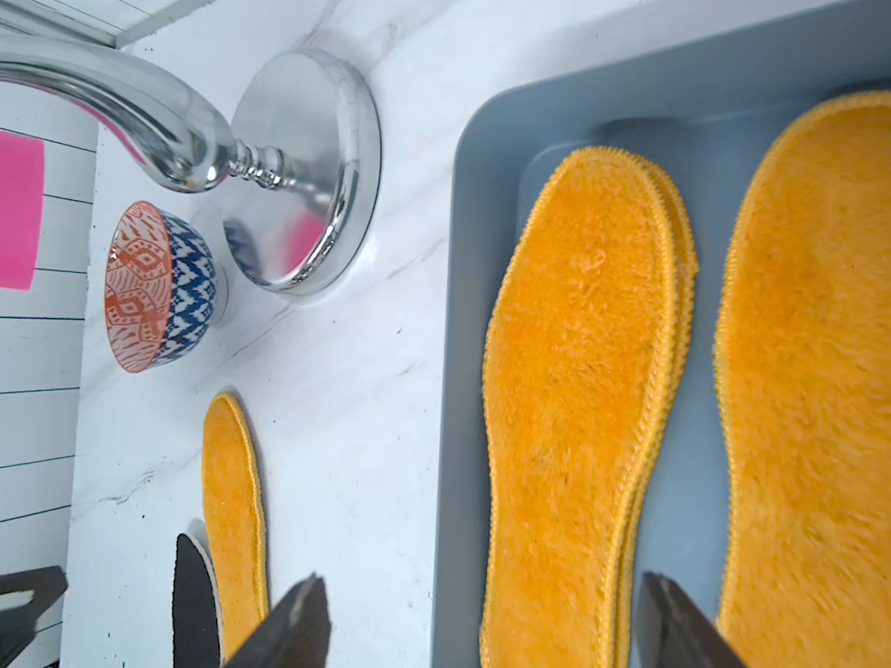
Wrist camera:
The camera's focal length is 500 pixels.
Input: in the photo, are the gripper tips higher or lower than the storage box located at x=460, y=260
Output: In the photo, the gripper tips appear lower than the storage box located at x=460, y=260.
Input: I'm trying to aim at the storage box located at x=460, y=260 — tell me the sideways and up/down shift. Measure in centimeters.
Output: Move the gripper 1.2 cm left and 1.1 cm up.
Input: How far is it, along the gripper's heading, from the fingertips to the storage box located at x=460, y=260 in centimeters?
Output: Approx. 14.5 cm.
